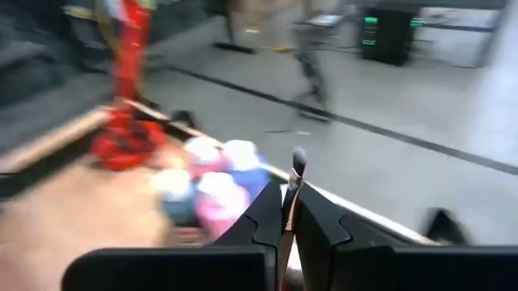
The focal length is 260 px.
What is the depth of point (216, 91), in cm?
253.6
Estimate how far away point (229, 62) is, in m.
3.013
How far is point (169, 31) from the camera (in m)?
3.755
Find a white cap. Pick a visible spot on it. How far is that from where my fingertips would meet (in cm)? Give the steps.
Where the fingertips would meet: at (289, 189), depth ~ 10.9 cm
White cap: at (239, 149), depth ~ 28.9 cm
Ahead = object depth - fingertip depth = 28.9 - 10.9 = 18.0 cm
Right of the fingertips ~ -3.8 cm
Down from the fingertips ~ -1.3 cm
Total distance = sqrt(ahead**2 + right**2 + down**2) = sqrt(18.0**2 + (-3.8)**2 + (-1.3)**2) = 18.4 cm
